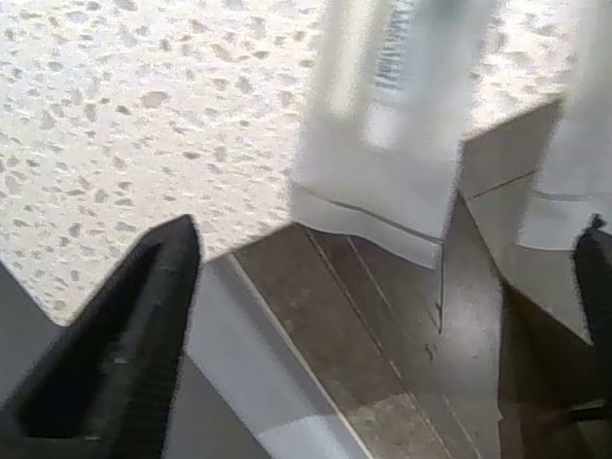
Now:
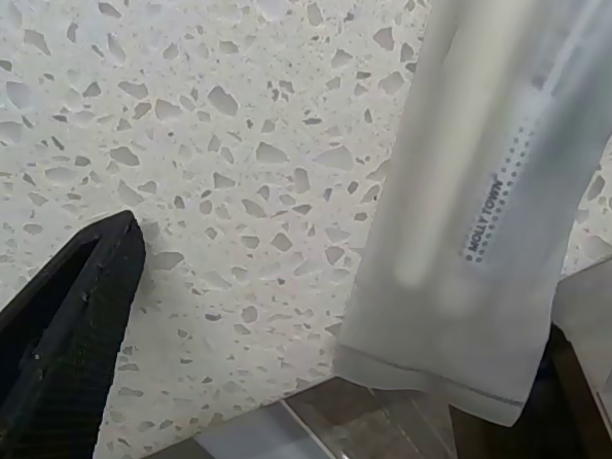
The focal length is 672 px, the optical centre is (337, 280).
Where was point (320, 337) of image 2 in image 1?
[277, 180]
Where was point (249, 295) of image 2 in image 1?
[219, 136]
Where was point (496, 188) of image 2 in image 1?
[395, 17]
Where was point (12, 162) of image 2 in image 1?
[42, 4]
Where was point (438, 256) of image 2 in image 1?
[359, 86]
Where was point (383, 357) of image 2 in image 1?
[323, 193]
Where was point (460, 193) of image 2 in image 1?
[371, 26]
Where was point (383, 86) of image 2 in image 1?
out of view
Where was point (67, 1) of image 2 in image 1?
out of view
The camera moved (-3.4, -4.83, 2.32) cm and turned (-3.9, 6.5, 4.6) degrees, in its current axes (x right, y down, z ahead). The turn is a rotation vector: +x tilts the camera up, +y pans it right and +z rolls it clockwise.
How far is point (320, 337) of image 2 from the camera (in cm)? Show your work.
Same point in image 1: (277, 180)
Lens distortion: small
Without the rotation = (277, 180) rotated by (3.9, -6.5, -4.6) degrees = (188, 139)
Parallax in y = 139 − 337 = -198 px
Pixels from centre = 139 − 280 = -141 px
Depth = (focal length × move down − pixels from centre × move ahead) / parallax = (672 × (-4.83) − (-141) × 2.32) / (-198) = (-3245.76 − (-327.12)) / (-198) = -2918.64 / (-198) = 14.7 cm
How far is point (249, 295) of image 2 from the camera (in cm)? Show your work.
Same point in image 1: (219, 136)
Lens distortion: small
Without the rotation = (219, 136) rotated by (3.9, -6.5, -4.6) degrees = (122, 96)
Parallax in y = 96 − 295 = -199 px
Pixels from centre = 96 − 280 = -184 px
Depth = (focal length × move down − pixels from centre × move ahead) / parallax = (672 × (-4.83) − (-184) × 2.32) / (-199) = (-3245.76 − (-426.88)) / (-199) = -2818.88 / (-199) = 14.2 cm
